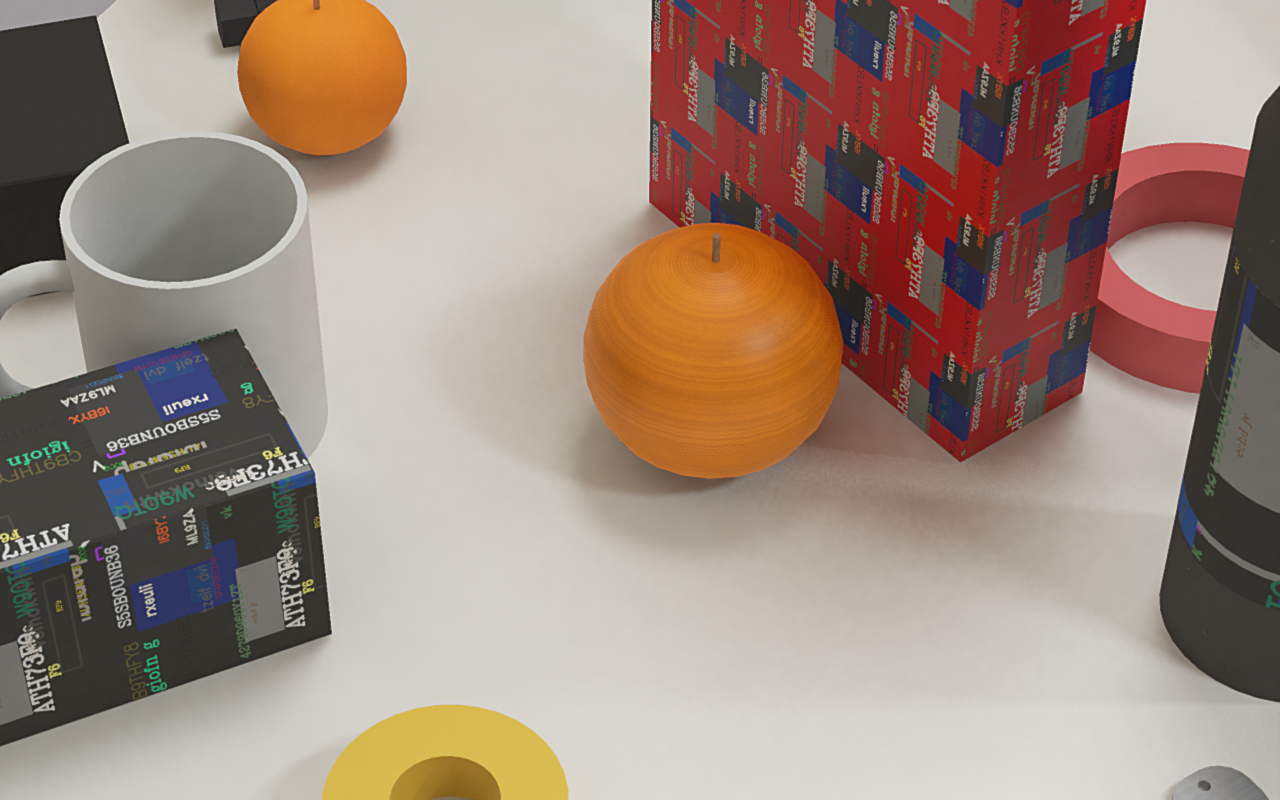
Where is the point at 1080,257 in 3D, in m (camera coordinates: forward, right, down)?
(0.888, 0.142, -0.046)

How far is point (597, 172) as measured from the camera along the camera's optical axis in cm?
102.5

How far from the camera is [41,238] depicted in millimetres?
956

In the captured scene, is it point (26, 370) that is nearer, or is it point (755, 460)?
point (755, 460)

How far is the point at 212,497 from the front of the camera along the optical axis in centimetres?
80.0

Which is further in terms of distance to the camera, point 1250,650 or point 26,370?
point 26,370

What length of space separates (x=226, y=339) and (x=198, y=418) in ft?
0.12

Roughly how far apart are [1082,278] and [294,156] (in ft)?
1.01

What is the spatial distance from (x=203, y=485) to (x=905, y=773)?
22.5 centimetres

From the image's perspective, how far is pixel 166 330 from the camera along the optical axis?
2.786 feet

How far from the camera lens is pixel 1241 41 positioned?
108.7 centimetres

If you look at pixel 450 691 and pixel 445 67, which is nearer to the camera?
pixel 450 691

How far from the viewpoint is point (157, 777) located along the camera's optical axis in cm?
81.8

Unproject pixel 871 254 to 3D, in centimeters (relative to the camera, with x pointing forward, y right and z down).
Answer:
(90.5, 7.6, -4.8)

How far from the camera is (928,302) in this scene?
0.89 meters

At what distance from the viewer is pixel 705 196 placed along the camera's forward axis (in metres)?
0.98

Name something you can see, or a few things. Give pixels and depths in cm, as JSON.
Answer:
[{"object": "mug", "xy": [187, 236], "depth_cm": 91.8}]

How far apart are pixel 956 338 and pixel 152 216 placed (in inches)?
10.48
